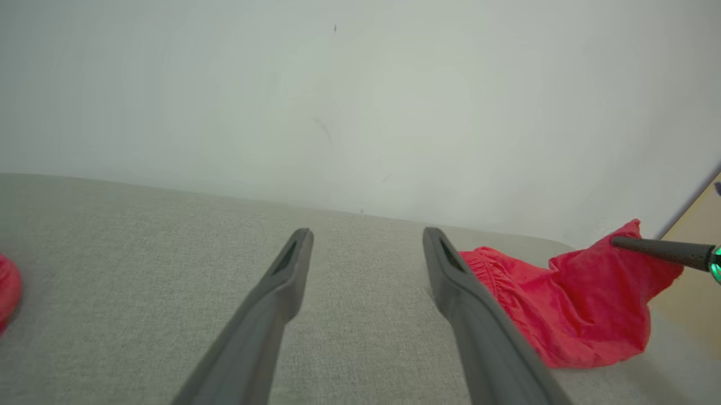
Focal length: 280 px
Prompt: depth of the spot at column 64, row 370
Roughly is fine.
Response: The depth is 14 centimeters.

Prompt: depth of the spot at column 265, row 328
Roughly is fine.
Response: The depth is 6 centimeters.

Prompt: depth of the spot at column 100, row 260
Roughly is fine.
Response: The depth is 21 centimeters.

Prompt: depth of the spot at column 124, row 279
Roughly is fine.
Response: The depth is 20 centimeters.

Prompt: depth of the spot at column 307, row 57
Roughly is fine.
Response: The depth is 47 centimeters.

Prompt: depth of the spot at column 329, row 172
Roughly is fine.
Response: The depth is 59 centimeters.

